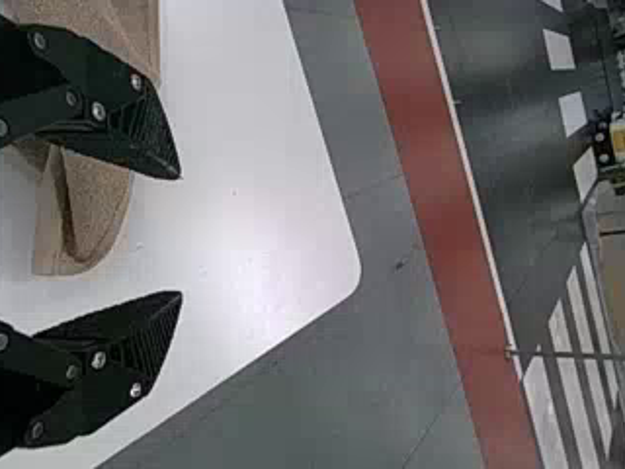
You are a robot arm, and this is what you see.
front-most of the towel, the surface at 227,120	the towel
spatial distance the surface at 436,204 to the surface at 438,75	3 feet
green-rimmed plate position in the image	no green-rimmed plate in this image
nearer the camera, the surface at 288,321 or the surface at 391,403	the surface at 288,321
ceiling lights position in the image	ceiling lights not found
